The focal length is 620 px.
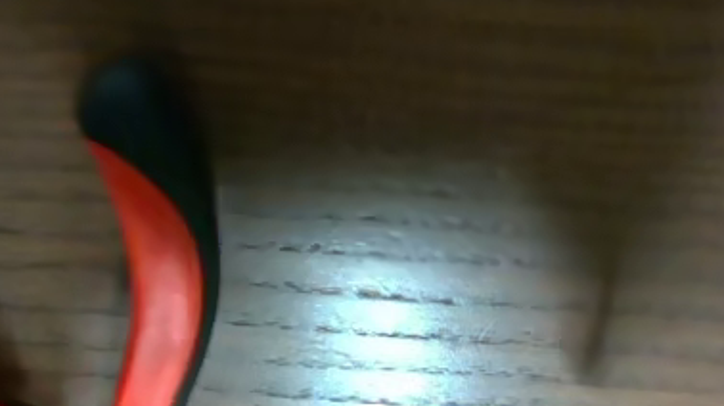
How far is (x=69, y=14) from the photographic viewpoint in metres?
0.08

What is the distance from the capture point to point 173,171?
81mm

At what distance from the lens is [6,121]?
82 mm

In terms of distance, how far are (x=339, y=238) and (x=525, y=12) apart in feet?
0.13

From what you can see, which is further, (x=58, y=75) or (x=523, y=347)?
(x=523, y=347)

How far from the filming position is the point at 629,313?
0.10m

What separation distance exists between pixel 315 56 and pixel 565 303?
2.20 inches

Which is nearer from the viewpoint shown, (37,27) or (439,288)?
(37,27)

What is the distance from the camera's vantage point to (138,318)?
0.276 ft

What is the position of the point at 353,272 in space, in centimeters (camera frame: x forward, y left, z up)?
(9.6, 0.1, -1.1)

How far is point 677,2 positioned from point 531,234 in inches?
1.40

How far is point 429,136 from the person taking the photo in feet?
0.29

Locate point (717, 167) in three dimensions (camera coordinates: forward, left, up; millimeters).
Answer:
(94, -51, 5)

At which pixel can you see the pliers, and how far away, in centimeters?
[158,332], 8.4 centimeters

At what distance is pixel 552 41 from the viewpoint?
0.09m

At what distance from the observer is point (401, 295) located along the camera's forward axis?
0.10 m

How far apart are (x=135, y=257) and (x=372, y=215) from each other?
0.03 m
